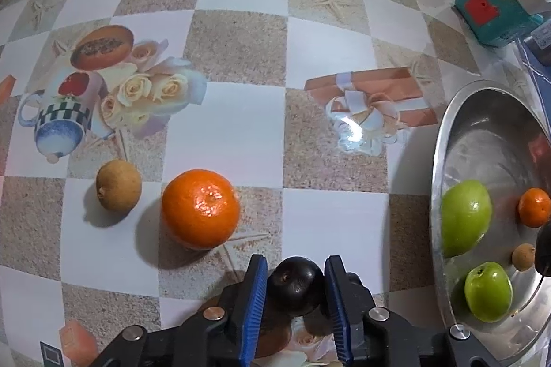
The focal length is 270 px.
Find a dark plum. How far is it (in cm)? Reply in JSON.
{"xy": [295, 288], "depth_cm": 11.5}
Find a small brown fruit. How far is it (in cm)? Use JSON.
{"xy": [119, 184], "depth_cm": 10.8}
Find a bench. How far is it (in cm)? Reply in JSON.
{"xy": [243, 66], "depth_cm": 15.2}
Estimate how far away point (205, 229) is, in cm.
10.8
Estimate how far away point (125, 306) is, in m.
0.116
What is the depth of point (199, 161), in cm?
13.9
